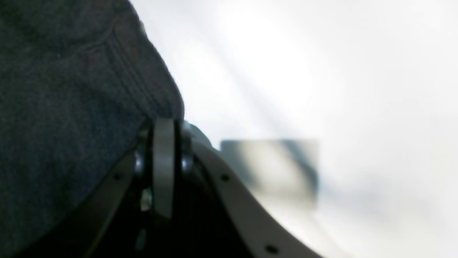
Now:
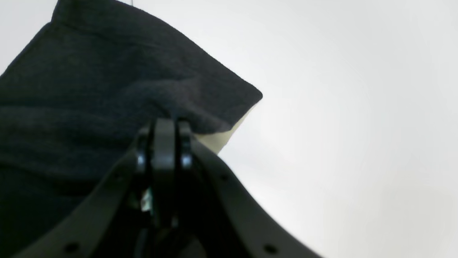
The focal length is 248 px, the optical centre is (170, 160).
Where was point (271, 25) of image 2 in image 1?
out of view
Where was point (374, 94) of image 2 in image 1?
[349, 46]
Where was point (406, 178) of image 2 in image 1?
[411, 196]
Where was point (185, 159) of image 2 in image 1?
on the gripper
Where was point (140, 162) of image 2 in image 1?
on the gripper
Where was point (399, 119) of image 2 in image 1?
[400, 88]
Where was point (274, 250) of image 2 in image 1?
on the gripper
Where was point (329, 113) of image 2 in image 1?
[266, 92]
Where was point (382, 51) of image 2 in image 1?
out of view
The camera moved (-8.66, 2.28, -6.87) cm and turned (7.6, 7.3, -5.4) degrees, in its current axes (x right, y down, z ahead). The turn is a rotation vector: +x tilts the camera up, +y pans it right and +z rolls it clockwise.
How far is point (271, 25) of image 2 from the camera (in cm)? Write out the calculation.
Same point in image 1: out of view, so can't triangulate
Depth ≈ 18.2 cm
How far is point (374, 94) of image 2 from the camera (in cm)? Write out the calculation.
Same point in image 1: (349, 46)
Lens distortion: small
With the camera's turn undone = (349, 46) rotated by (-7.6, -7.3, 5.4) degrees = (305, 104)
Parallax in x = 305 − 374 = -69 px
Pixels from centre = 305 − 170 = 135 px
Depth = (focal length × move right − pixels from centre × move ahead) ÷ parallax = (248 × (-8.66) − 135 × (-6.87)) ÷ (-69) = (-2147.68 − (-927.45)) ÷ (-69) = -1220.23 ÷ (-69) = 17.7 cm
